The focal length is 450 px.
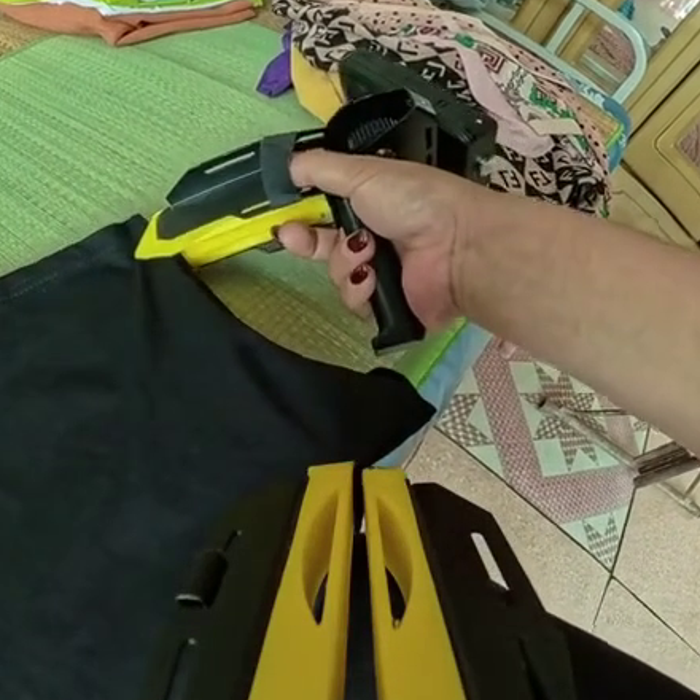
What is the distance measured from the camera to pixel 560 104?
23.81 inches

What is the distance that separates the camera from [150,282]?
0.33m

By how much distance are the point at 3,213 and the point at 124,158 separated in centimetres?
14.2

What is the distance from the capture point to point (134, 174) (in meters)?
0.45

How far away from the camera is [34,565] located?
225mm

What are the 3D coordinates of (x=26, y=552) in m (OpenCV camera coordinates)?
(-0.215, 0.116, 0.227)

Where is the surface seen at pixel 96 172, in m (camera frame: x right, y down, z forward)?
(-0.268, -0.209, 0.440)

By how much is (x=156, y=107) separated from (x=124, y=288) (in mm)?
335

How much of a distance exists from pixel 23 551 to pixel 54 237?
296 mm

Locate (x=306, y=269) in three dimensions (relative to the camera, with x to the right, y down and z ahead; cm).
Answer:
(-4.0, -7.6, 42.5)

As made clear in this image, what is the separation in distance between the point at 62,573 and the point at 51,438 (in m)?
0.09

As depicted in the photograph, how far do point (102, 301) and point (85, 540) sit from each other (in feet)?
0.58

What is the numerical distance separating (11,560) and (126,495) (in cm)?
9.5

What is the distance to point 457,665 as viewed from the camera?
0.06 m

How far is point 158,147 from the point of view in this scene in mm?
479

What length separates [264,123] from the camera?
0.54 m

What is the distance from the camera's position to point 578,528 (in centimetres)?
117.4

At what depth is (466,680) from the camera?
0.188 feet
